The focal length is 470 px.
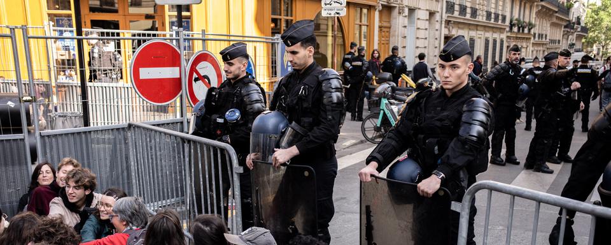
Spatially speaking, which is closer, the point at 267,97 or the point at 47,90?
the point at 47,90

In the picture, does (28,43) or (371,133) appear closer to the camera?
(28,43)

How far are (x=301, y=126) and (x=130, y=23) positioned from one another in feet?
32.0

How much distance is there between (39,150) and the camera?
4469 mm

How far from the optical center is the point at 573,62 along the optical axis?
14695mm

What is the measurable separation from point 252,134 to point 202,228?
971 millimetres

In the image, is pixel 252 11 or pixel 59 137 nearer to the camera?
pixel 59 137

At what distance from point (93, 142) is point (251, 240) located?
2.96m

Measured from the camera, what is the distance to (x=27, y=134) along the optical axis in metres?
4.45

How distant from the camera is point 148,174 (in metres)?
4.49

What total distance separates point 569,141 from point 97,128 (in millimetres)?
7050

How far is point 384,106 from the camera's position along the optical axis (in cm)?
940

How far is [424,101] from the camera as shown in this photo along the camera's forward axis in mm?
3148

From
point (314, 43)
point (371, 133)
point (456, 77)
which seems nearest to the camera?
point (456, 77)

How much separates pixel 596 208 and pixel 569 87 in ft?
19.5

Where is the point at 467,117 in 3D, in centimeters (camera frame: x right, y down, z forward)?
(94, -3, 275)

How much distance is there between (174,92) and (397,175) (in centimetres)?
302

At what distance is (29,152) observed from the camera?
4.44 m

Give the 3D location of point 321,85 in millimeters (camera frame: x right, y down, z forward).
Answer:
(114, -272, 3469)

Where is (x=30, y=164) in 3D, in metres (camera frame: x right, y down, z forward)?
(-2.60, 0.40, 4.49)

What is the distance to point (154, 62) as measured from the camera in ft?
15.9

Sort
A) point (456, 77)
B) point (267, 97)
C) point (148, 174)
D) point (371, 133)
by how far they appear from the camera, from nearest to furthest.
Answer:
1. point (456, 77)
2. point (148, 174)
3. point (267, 97)
4. point (371, 133)

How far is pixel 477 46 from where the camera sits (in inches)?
1246
